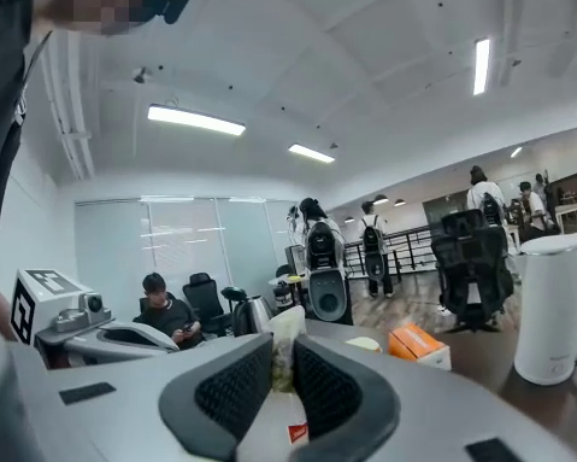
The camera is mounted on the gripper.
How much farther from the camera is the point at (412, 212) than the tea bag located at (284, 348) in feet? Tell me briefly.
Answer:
Roughly 13.7 feet farther from the camera.
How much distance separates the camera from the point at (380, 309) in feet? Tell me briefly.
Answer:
Around 8.1 feet.
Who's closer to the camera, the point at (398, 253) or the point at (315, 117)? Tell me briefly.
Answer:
The point at (315, 117) is the nearer one.
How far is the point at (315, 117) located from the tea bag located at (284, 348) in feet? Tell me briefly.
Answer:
14.0 feet
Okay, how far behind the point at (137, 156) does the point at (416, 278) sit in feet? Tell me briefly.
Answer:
The point at (416, 278) sits 3.2 feet further back.
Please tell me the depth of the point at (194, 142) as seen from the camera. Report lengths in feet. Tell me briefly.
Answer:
About 10.3 feet from the camera.
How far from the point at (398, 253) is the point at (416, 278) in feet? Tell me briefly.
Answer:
About 3.2 feet apart.
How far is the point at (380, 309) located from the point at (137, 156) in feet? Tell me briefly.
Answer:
They're about 15.0 feet apart.
